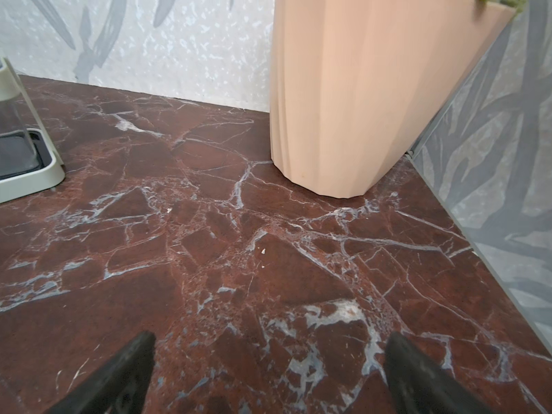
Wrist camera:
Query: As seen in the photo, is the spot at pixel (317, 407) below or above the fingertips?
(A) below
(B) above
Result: A
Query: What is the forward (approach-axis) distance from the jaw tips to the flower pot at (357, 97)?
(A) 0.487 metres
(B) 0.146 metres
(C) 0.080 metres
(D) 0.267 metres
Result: B
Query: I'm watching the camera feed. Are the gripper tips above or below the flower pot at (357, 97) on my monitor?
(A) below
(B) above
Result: A
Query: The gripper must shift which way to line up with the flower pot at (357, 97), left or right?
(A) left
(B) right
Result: B
